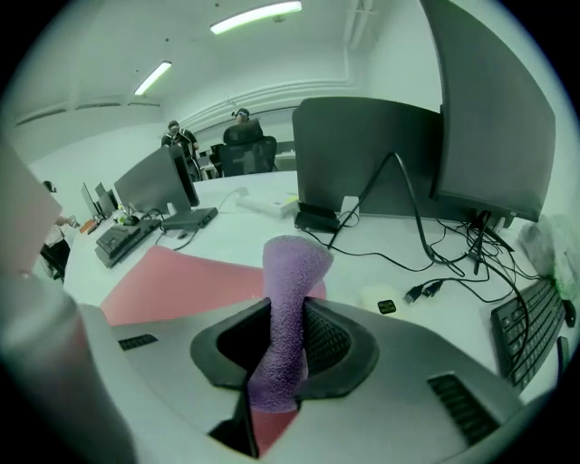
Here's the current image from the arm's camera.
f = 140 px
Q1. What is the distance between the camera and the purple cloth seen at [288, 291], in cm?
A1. About 9.1 cm.

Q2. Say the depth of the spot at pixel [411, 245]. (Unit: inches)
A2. About 8.3 in.

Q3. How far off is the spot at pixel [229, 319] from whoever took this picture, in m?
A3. About 0.063 m.

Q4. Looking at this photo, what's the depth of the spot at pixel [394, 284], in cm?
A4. About 15.9 cm.

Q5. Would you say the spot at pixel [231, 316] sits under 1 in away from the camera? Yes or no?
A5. No.

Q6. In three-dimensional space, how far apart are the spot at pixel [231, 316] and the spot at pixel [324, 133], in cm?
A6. About 29.2 cm.

